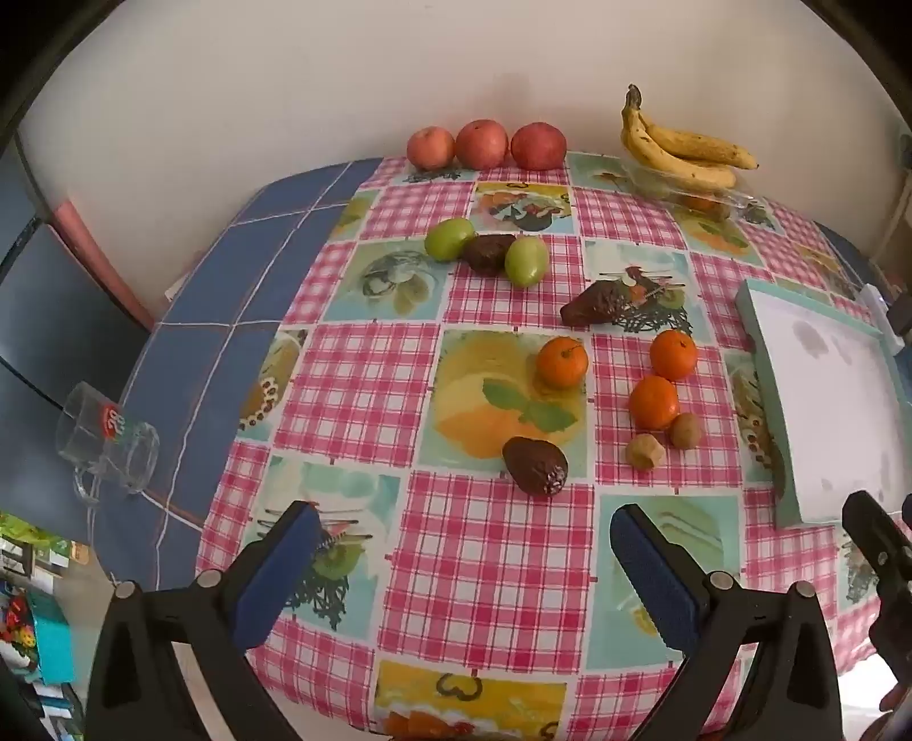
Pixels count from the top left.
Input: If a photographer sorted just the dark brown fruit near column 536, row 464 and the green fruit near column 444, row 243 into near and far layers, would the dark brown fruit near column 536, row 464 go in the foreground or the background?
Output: the foreground
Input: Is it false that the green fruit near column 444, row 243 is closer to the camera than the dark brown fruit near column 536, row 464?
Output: yes
